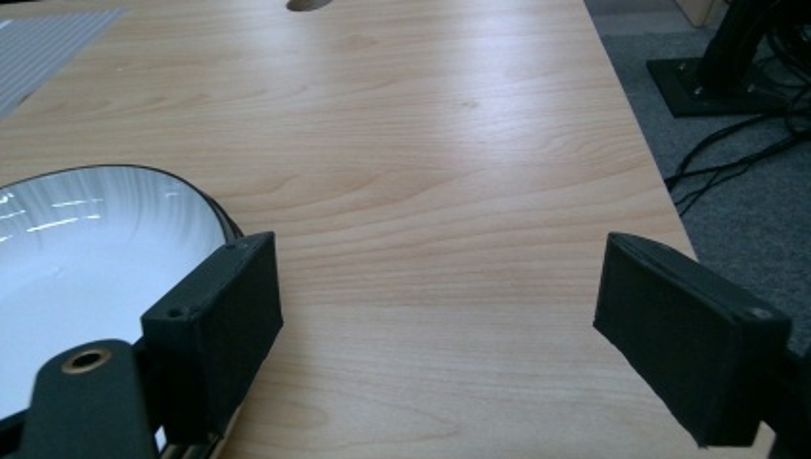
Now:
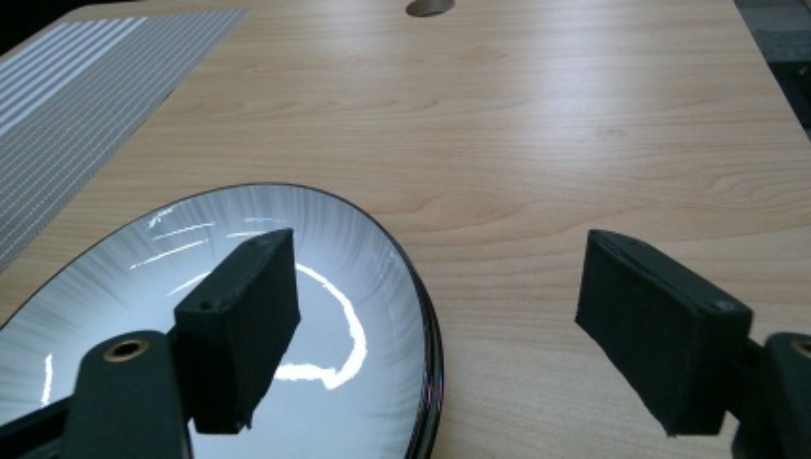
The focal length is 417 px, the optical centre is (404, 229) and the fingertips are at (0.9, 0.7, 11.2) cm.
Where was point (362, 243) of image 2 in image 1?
[192, 220]
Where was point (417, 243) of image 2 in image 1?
[272, 220]
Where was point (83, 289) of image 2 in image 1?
out of view
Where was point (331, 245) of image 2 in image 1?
[166, 225]
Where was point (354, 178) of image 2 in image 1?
[217, 165]
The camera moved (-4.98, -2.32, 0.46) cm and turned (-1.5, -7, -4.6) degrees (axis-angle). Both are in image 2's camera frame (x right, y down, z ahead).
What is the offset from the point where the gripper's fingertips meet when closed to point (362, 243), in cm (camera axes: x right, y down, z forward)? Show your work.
In image 1: (192, 220)
Lens distortion: small
Without the rotation = (192, 220) rotated by (1.5, 7, 4.6) degrees = (254, 196)
Shift in x = 254 - 362 = -108 px
Pixels from centre = 254 - 404 = -150 px
Depth = (focal length * move right - pixels from centre * move ahead) / shift = (417 * (-4.98) - (-150) * 0.46) / (-108) = (-2076.66 - (-69)) / (-108) = -2007.66 / (-108) = 18.6 cm
Right of the camera = (x - centre x) * depth / focal length = (362 - 404) * 18.6 / 417 = -1.9 cm
Down from the camera = (y - centre y) * depth / focal length = (243 - 229) * 18.6 / 417 = 0.6 cm
From the fingertips = (right, down, depth) - fingertips = (-1.9, 0.6, 18.6) - (0.9, 0.7, 11.2) = (-2.8, -0.1, 7.4) cm
Between the fingers? no
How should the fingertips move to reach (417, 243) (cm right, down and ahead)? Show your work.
In image 1: (272, 220)
Lens distortion: small
Without the rotation = (272, 220) rotated by (1.5, 7, 4.6) degrees = (328, 201)
Shift in x = 328 - 417 = -89 px
Pixels from centre = 328 - 404 = -76 px
Depth = (focal length * move right - pixels from centre * move ahead) / shift = (417 * (-4.98) - (-76) * 0.46) / (-89) = (-2076.66 - (-34.96)) / (-89) = -2041.7 / (-89) = 22.9 cm
Right of the camera = (x - centre x) * depth / focal length = (417 - 404) * 22.9 / 417 = 0.7 cm
Down from the camera = (y - centre y) * depth / focal length = (243 - 229) * 22.9 / 417 = 0.8 cm
From the fingertips = (right, down, depth) - fingertips = (0.7, 0.8, 22.9) - (0.9, 0.7, 11.2) = (-0.2, 0.1, 11.7) cm
Between the fingers? no
